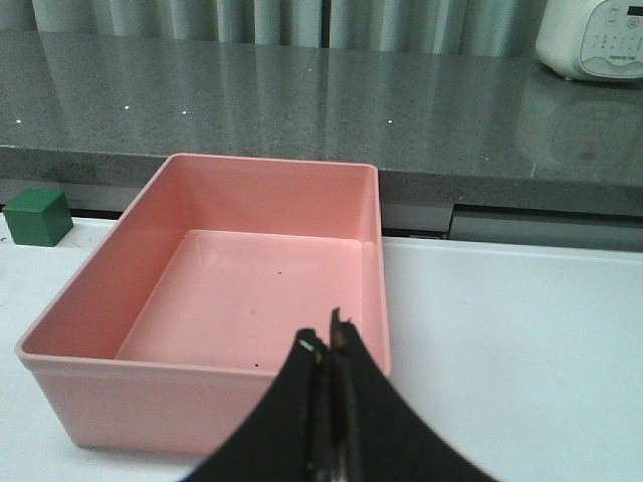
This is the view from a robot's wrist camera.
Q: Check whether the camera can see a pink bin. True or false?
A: true
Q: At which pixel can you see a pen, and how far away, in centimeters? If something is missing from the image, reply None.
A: None
